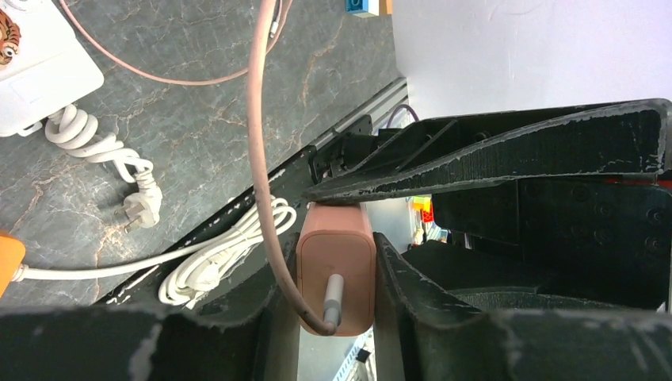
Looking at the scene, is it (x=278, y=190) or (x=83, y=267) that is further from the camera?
(x=278, y=190)

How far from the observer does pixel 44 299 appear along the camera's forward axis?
26.6 cm

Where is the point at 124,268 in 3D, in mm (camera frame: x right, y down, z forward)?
(-197, 70, 309)

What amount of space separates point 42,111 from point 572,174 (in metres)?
0.303

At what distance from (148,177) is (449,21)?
0.634 meters

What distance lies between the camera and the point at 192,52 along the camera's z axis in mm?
343

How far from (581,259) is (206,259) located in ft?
0.465

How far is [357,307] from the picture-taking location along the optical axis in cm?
12.4

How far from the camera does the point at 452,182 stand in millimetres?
128

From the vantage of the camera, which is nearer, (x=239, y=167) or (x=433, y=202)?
(x=433, y=202)

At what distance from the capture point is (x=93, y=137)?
0.263 metres

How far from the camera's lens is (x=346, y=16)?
0.566 meters

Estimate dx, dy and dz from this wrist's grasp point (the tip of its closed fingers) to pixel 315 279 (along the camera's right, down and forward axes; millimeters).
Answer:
(-7, 13, -28)

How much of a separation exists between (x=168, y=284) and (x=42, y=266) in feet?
0.851

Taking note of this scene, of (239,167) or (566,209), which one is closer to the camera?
(566,209)

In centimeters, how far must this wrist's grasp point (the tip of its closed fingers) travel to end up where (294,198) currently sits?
36.6

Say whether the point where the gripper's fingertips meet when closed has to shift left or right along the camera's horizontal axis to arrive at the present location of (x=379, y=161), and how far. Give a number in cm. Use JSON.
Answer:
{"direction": "right", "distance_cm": 2.0}

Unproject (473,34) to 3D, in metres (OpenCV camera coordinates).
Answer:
(0.261, -0.311, 0.674)

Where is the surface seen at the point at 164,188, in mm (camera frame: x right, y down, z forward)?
(-175, -3, 338)

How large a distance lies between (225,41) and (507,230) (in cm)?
34.9

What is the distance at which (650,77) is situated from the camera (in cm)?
57.5

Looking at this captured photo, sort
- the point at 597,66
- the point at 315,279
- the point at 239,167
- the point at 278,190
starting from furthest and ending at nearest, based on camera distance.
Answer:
the point at 597,66, the point at 278,190, the point at 239,167, the point at 315,279

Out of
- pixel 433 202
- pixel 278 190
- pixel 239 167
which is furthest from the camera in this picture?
pixel 278 190

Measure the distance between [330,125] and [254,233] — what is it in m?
0.238

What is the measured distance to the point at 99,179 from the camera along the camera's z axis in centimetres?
28.7

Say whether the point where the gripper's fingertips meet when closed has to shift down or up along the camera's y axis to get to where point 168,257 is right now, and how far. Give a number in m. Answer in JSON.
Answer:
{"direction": "down", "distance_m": 0.047}

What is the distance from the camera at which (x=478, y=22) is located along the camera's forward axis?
0.658 m
